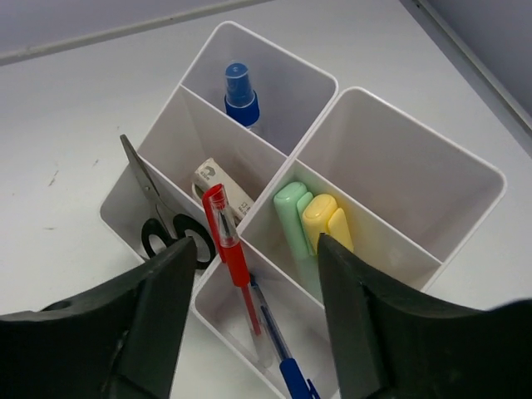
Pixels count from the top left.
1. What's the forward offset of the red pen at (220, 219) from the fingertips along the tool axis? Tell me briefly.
0.8 in ahead.
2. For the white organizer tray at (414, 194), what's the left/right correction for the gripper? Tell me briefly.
3.8 in to the right, roughly.
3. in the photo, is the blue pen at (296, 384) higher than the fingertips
No.
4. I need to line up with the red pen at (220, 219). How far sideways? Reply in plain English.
0.7 in to the left to line up with the red pen at (220, 219).
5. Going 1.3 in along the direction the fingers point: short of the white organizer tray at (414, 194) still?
Yes
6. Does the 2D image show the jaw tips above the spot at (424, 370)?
Yes.
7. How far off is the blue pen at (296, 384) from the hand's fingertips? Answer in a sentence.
It's 3.3 in.
